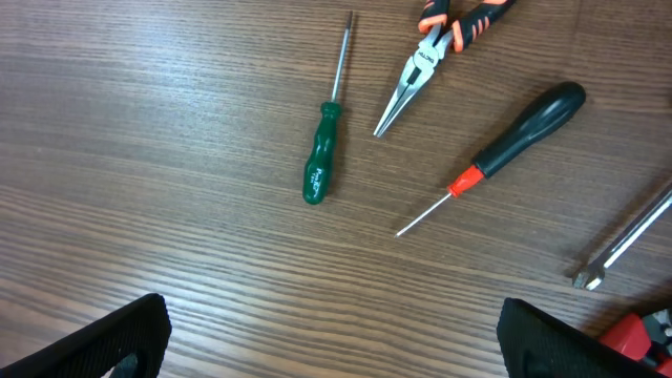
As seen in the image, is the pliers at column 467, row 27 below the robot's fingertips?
no
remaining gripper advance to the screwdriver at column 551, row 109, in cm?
14
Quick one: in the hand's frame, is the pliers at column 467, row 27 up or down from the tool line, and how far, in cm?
7 up
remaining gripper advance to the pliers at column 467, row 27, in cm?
17
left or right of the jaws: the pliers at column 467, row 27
right
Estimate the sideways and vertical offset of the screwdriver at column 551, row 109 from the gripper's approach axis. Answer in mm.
132 to the right / 29 up
